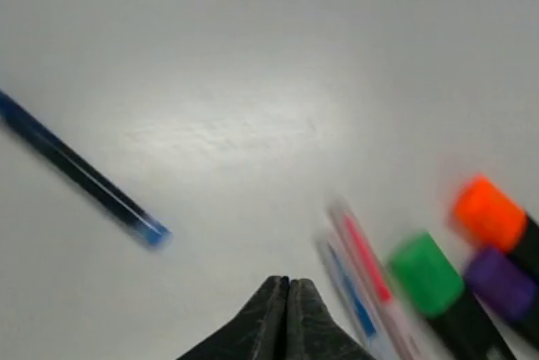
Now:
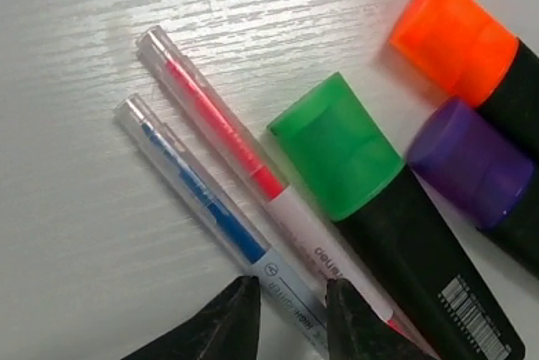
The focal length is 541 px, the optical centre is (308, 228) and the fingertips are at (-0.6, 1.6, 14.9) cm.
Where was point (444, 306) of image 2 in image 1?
out of view
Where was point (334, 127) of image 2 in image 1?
[425, 263]
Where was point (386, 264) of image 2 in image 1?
[455, 343]
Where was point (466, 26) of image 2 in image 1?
[497, 207]
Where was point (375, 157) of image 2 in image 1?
[448, 280]
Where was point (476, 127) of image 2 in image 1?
[503, 262]
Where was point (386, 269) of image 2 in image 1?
[455, 346]
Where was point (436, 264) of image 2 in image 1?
[485, 343]
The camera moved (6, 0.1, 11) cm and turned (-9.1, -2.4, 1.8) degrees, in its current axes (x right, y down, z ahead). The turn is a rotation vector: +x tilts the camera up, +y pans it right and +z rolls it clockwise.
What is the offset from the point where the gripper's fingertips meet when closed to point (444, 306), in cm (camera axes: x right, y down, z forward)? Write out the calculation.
In image 1: out of view, so can't triangulate
Depth ≈ 15.2 cm
Right of the camera = (x - centre x) · depth / focal length = (444 - 308) · 15.2 / 541 = 3.8 cm
Down from the camera = (y - centre y) · depth / focal length = (306 - 228) · 15.2 / 541 = 2.2 cm
Offset = (right, down, depth) - fingertips = (3.8, 2.2, 15.2) - (-0.6, 1.6, 14.9) = (4.4, 0.6, 0.3) cm
Between the fingers? maybe
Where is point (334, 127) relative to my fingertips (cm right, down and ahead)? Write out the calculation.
In image 1: (425, 263)
Lens distortion: small
Without the rotation = (425, 263) rotated by (9.1, 2.4, -1.8) degrees = (449, 173)
Disparity in x = 449 - 334 = 115 px
Pixels from centre = 449 - 308 = 141 px
Depth = (focal length · move right - pixels from centre · move ahead) / disparity = (541 · 6 - 141 · 11) / 115 = (3246 - 1551) / 115 = 1695 / 115 = 14.7 cm
Right of the camera = (x - centre x) · depth / focal length = (334 - 308) · 14.7 / 541 = 0.7 cm
Down from the camera = (y - centre y) · depth / focal length = (127 - 228) · 14.7 / 541 = -2.7 cm
Offset = (right, down, depth) - fingertips = (0.7, -2.7, 14.7) - (-0.6, 1.6, 14.9) = (1.3, -4.3, -0.2) cm
Between the fingers? no
